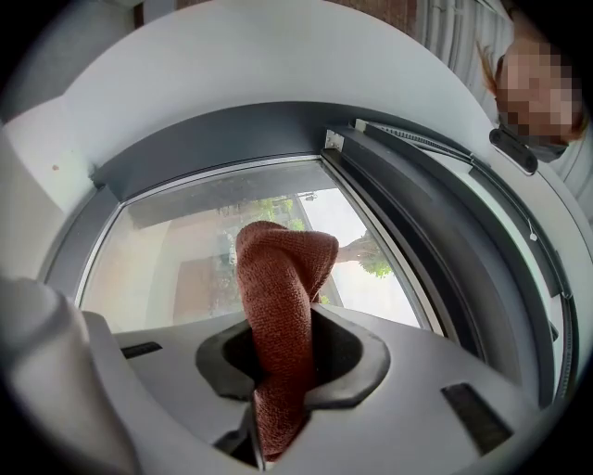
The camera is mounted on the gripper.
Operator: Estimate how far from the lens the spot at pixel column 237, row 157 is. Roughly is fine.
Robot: 27 cm
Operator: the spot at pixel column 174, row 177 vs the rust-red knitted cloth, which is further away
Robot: the spot at pixel column 174, row 177
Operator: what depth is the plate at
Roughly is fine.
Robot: not visible
